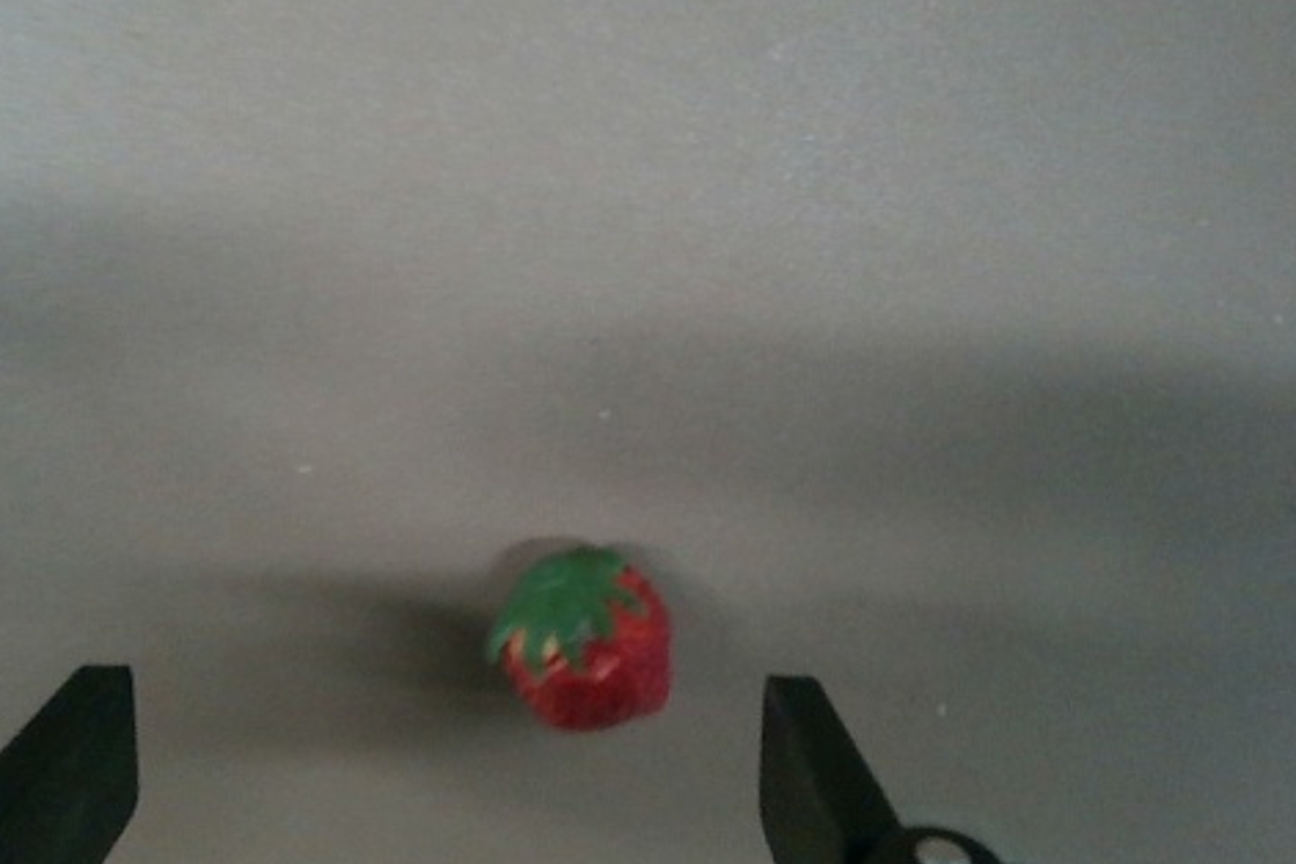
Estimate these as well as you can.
Question: For this image, determine the depth of the bumpy red strawberry. No need to be exact.
Answer: It's roughly 19 centimetres from the lens.

Question: Does the width of the bumpy red strawberry exceed 4.8 centimetres?
Answer: no

